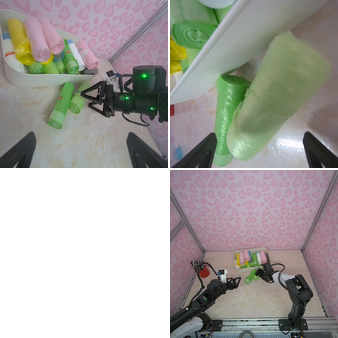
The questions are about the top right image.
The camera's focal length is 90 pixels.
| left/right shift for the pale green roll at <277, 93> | Right 15 mm. |
